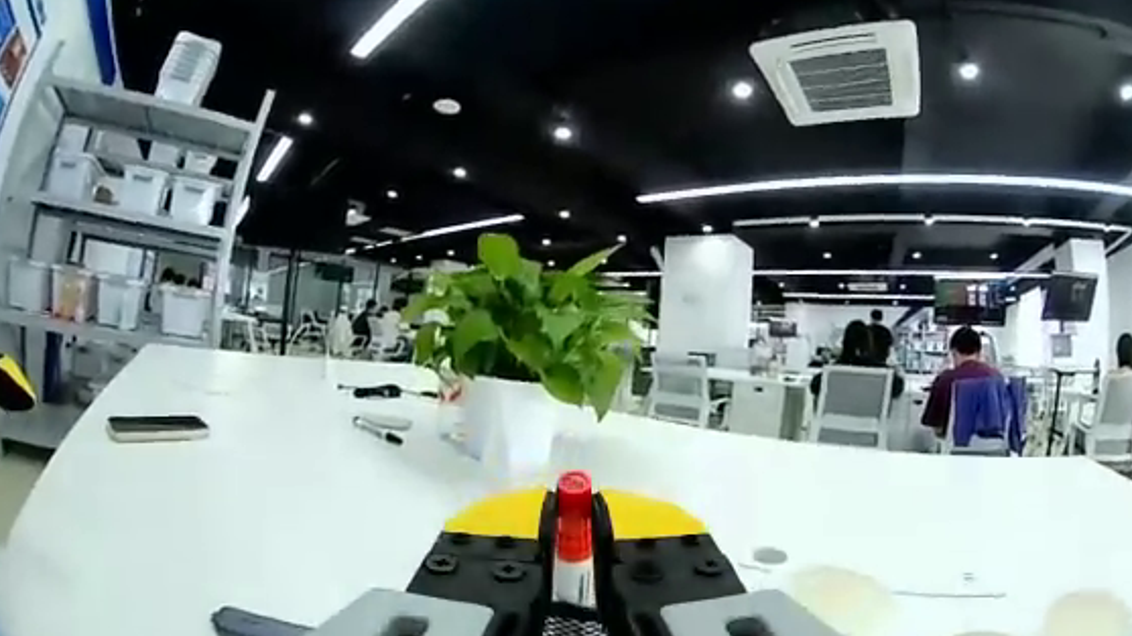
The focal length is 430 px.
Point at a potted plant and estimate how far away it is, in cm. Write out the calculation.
Position in the image: (537, 336)
Opposite edges: (478, 240), (576, 404)
Apparent size = sqrt((576 - 478)^2 + (404 - 240)^2) = 191 px
True size ≈ 26.4 cm
Distance from the camera = focal length * true size / apparent size = 430 * 26.4 / 191 = 59.4 cm
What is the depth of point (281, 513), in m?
0.304
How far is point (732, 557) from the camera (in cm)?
32.9
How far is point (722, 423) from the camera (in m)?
3.035
